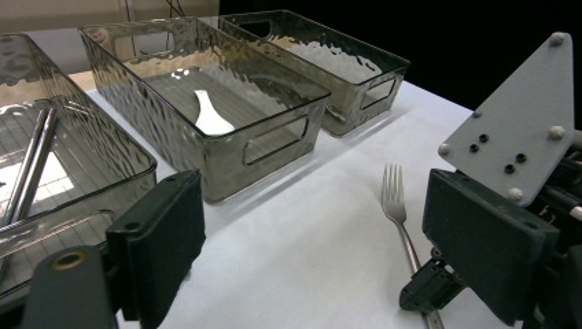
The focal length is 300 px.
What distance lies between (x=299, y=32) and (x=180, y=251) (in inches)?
21.11

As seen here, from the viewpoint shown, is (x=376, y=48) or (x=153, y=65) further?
(x=376, y=48)

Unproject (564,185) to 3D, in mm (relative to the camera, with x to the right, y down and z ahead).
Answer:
(138, 11, 149)

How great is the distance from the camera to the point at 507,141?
14.9 cm

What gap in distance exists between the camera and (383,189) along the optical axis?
1.057ft

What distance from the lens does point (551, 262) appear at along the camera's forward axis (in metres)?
0.067

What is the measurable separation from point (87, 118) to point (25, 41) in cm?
13.3

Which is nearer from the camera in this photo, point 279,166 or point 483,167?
point 483,167

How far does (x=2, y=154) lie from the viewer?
0.895 feet

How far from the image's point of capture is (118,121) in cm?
34.0

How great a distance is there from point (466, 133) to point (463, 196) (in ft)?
0.325

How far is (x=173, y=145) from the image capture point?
0.272 m

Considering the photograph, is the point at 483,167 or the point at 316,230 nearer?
the point at 483,167

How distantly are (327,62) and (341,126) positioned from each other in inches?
7.85

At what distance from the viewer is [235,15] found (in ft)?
1.552

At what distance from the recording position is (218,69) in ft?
1.434

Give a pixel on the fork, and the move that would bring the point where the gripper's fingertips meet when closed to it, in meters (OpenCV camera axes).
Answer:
[396, 206], offset (0.098, 0.035, 0.191)

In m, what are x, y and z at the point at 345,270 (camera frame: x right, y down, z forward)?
(0.044, 0.086, 0.241)
